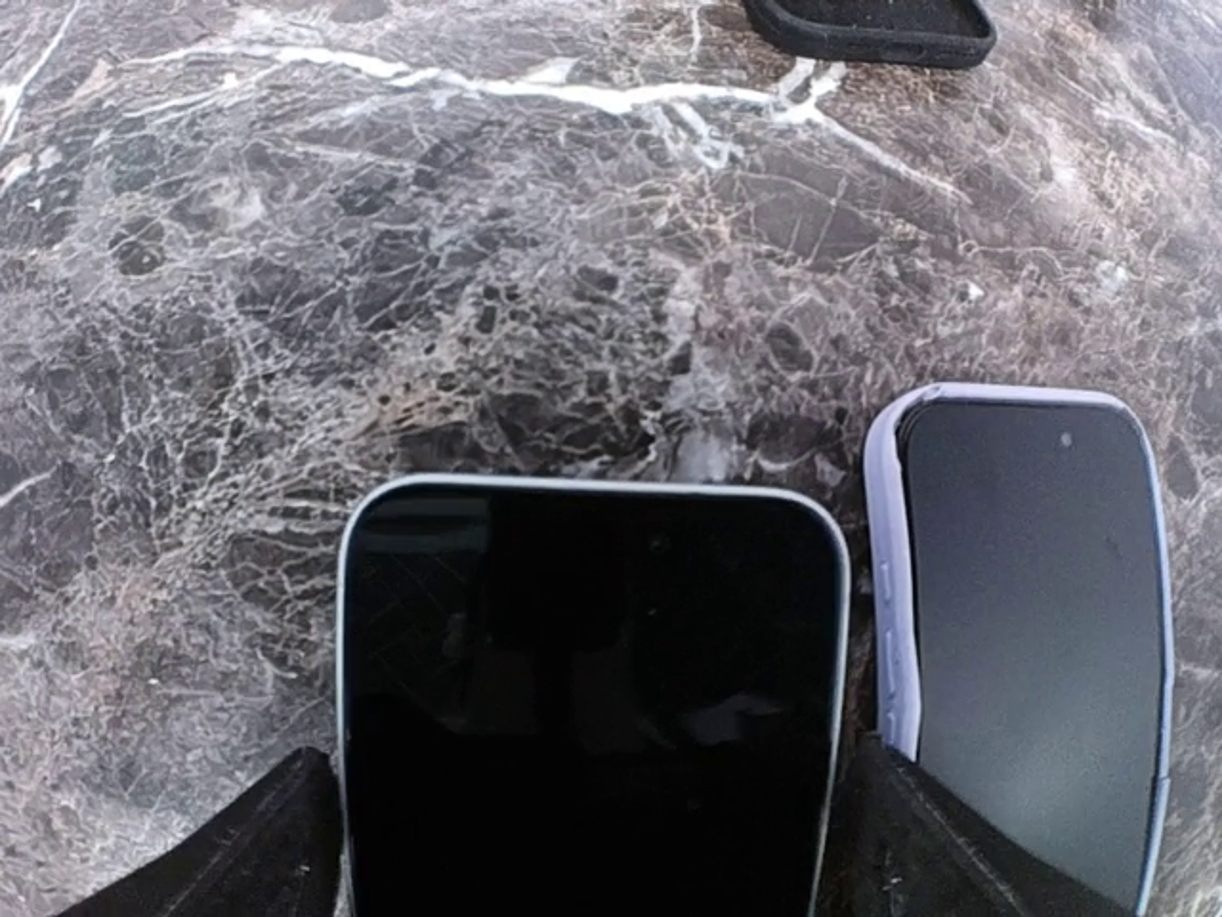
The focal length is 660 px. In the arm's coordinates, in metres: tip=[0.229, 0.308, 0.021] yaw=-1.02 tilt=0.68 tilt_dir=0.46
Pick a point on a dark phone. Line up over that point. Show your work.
Dark phone: pixel (592, 677)
Where the gripper would land: (595, 792)
Error right in the picture ≈ -0.001 m
Error up in the picture ≈ 0.019 m
Picture right, in the arm's axes = (cos(yaw), sin(yaw)) = (cos(-1.02), sin(-1.02)) = (0.523, -0.852)
Picture up, in the arm's axes = (-sin(yaw), cos(yaw)) = (0.852, 0.523)
Move = error right · picture right + error up · picture up = -0.001 · (0.523, -0.852) + 0.019 · (0.852, 0.523) = (0.016, 0.011) m
Goal = tip + move = (0.229, 0.308) + (0.016, 0.011) = (0.245, 0.319) m
Length of the move = √(0.016² + 0.011²) = 0.019 m
Lined up already (within 0.02 m)? 0.019 < 0.02, so yes
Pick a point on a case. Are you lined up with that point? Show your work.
Case: pixel (884, 476)
Where the gripper would land: (595, 792)
Error right in the picture ≈ 0.050 m
Error up in the picture ≈ 0.051 m
Picture right, in the arm's axes = (cos(yaw), sin(yaw)) = (cos(-1.02), sin(-1.02)) = (0.523, -0.852)
Picture up, in the arm's axes = (-sin(yaw), cos(yaw)) = (0.852, 0.523)
Move = error right · picture right + error up · picture up = 0.050 · (0.523, -0.852) + 0.051 · (0.852, 0.523) = (0.070, -0.016) m
Goal = tip + move = (0.229, 0.308) + (0.070, -0.016) = (0.299, 0.292) m
Length of the move = √(0.070² + (-0.016)²) = 0.072 m
Lined up (within 0.02 m)? 0.072 ≥ 0.02, so no
